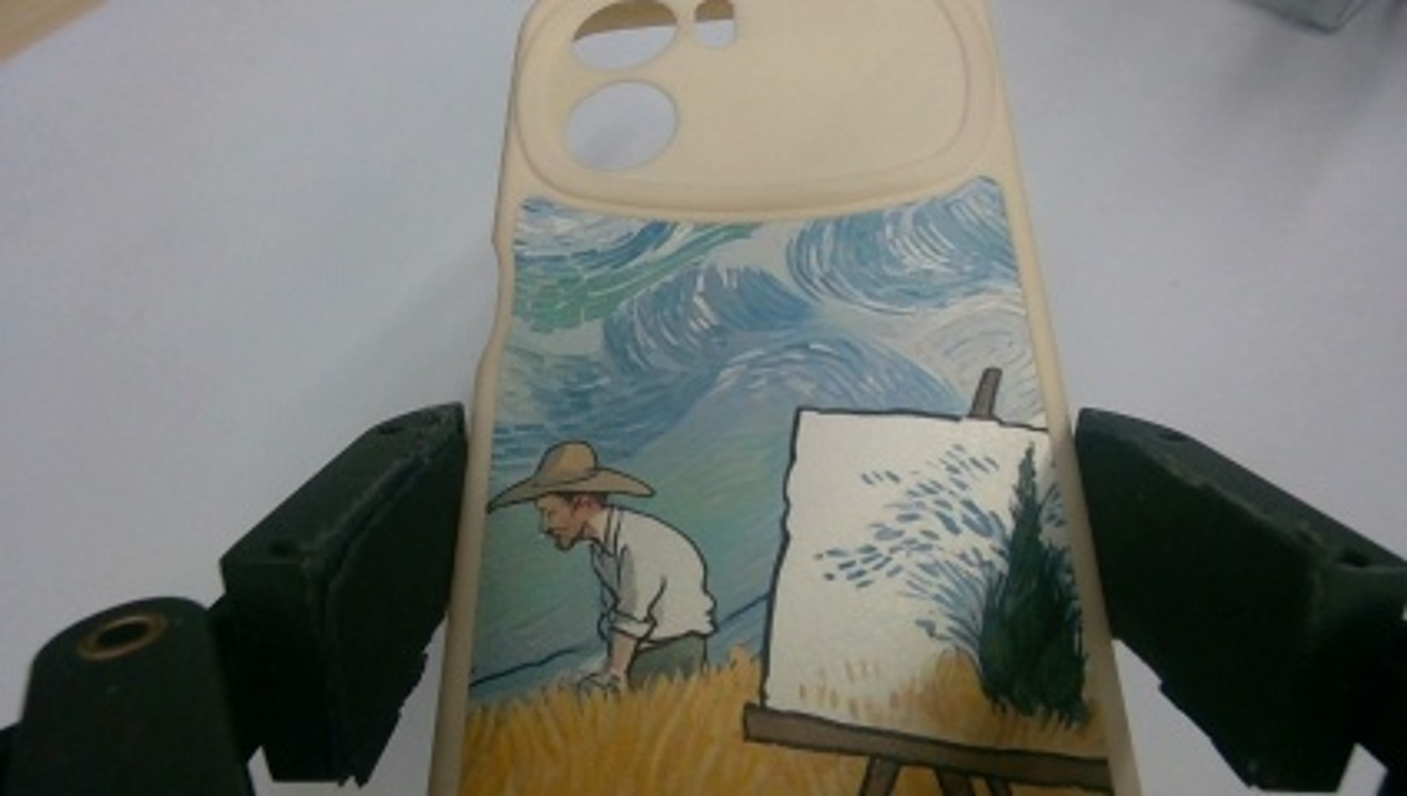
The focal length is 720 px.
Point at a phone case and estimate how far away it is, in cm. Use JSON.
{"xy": [778, 608], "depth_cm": 7.7}
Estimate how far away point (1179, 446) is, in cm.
7.8
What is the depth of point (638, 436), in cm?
8.5
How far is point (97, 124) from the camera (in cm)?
25.2
